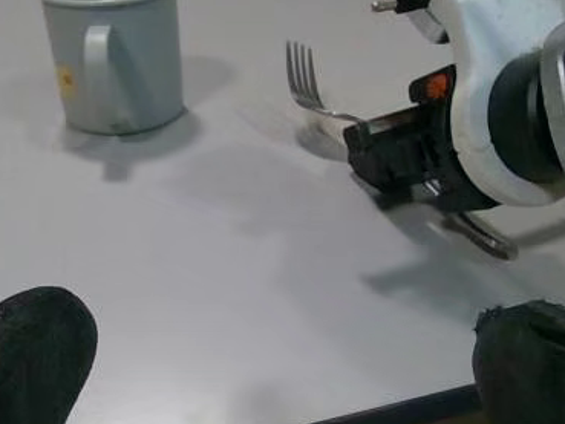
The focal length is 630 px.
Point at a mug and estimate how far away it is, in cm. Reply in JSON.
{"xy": [111, 17], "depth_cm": 32.7}
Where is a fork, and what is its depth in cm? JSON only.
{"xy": [302, 77], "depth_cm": 42.4}
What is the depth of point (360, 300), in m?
0.253
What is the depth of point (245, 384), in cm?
22.2
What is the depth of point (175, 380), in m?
0.225
